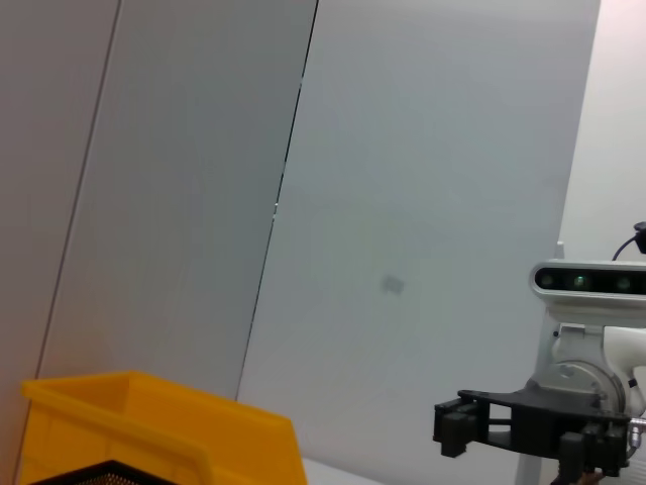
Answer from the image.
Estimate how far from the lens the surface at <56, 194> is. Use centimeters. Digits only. 52.7
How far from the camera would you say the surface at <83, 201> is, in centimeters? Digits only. 55.8
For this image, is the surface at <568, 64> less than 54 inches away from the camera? Yep
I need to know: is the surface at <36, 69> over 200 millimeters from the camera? Yep
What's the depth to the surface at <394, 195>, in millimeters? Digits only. 876
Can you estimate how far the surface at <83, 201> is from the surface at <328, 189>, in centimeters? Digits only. 41.8
